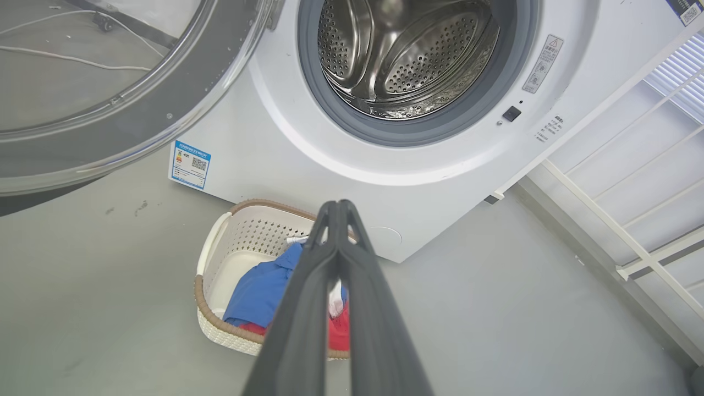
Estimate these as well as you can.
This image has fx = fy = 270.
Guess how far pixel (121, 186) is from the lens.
Approx. 53.8 centimetres.
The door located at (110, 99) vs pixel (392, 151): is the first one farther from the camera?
No.
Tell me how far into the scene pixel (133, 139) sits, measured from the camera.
Approx. 24.8 centimetres.
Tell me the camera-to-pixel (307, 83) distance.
Approx. 43.4 centimetres.
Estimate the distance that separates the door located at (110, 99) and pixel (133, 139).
Approx. 4.2 centimetres.
